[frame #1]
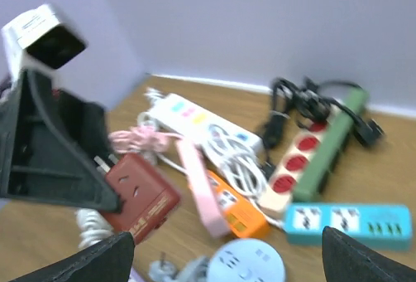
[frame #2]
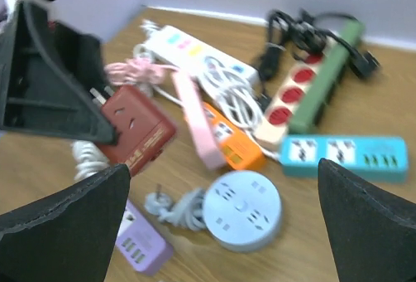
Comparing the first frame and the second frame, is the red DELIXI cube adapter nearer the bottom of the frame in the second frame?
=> No
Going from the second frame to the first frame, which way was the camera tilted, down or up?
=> Up
